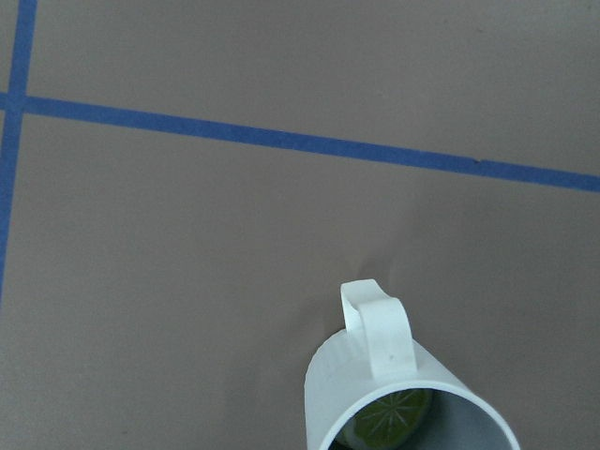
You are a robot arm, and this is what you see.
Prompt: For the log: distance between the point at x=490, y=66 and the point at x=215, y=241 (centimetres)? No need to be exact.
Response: 19 centimetres

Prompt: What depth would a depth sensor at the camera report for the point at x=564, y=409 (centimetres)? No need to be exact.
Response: 26 centimetres

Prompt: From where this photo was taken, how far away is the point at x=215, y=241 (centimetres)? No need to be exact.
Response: 25 centimetres

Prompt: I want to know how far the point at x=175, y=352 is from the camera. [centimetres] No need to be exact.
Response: 25 centimetres

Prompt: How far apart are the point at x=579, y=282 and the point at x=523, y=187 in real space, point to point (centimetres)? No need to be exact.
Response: 7 centimetres

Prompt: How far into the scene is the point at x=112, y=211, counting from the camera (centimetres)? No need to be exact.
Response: 25 centimetres

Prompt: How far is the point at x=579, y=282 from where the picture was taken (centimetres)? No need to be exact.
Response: 26 centimetres

